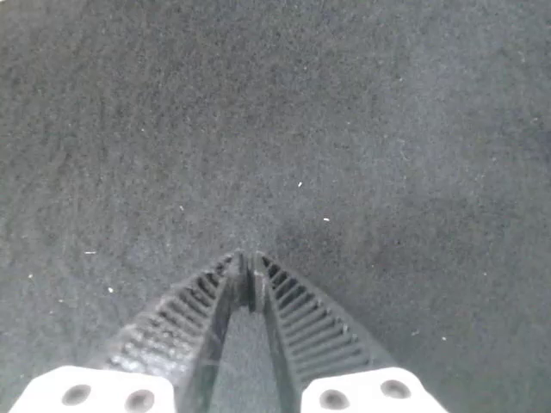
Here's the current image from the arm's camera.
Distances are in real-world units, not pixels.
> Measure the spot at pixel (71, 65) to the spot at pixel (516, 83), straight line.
17.6 cm
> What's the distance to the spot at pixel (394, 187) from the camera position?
15.2 cm
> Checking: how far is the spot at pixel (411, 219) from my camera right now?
15.2 cm
